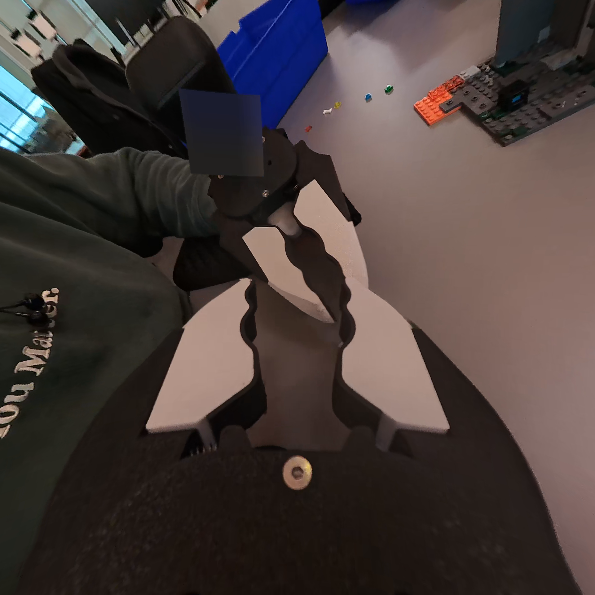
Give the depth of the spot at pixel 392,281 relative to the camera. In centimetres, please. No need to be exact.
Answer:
Looking through the camera, the spot at pixel 392,281 is about 22 cm away.
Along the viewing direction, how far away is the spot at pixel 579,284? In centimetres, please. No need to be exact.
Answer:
The spot at pixel 579,284 appears at a camera distance of 16 cm.
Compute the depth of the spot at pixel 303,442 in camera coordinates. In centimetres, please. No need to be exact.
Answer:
The spot at pixel 303,442 has a depth from the camera of 20 cm.
